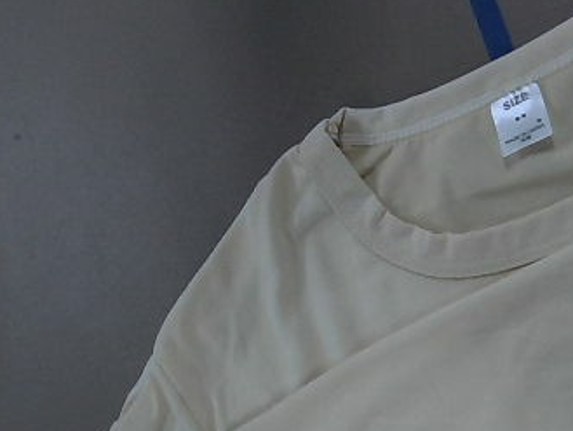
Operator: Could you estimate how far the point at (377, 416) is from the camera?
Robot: 32.6 cm
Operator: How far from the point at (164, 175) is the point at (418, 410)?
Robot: 18.1 cm
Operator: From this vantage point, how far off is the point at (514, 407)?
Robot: 29.4 cm
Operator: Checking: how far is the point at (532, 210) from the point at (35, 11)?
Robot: 32.6 cm
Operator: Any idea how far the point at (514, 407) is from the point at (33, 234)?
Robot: 29.2 cm
